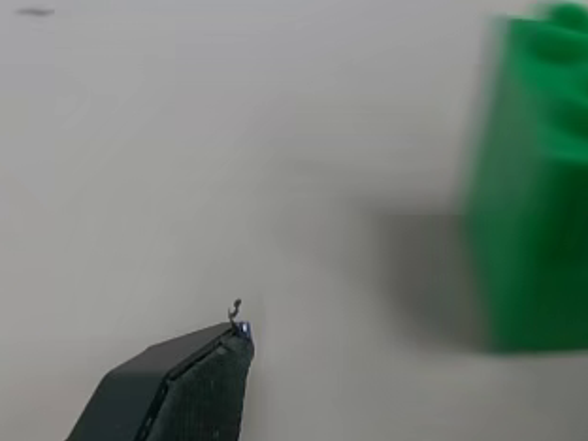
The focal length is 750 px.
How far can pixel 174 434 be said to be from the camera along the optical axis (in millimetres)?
72

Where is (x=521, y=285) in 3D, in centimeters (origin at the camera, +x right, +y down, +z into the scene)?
(3.0, 0.9, 9.6)

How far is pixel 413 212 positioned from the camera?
131mm

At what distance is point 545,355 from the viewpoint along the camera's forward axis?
0.107 meters

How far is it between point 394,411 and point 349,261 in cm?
2.9

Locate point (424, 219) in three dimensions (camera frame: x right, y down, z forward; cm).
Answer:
(2.3, 0.0, 12.9)

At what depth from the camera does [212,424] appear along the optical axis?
85mm

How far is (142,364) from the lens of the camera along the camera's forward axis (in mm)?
81

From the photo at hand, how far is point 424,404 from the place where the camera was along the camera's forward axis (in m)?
0.104

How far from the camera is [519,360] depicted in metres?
0.107

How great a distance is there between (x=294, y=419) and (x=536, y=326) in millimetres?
36

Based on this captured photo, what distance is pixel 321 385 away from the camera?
10.7 centimetres

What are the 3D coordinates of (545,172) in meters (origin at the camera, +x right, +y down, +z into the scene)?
(0.029, -0.006, 0.085)

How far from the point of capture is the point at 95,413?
0.072 meters
